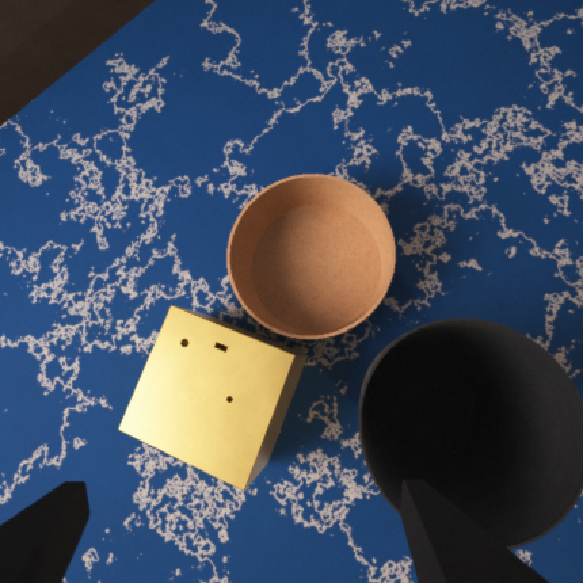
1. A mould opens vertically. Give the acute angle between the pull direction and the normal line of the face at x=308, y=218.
0 degrees
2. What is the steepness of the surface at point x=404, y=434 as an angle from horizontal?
0 degrees
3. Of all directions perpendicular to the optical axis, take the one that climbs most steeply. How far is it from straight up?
79 degrees
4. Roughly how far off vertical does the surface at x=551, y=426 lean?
1 degree
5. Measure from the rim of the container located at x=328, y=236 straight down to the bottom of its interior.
4.9 centimeters
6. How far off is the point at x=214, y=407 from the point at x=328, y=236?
16.5 centimeters
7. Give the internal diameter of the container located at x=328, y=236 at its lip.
11.9 centimeters
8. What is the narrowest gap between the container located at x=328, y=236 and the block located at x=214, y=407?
0.9 centimeters
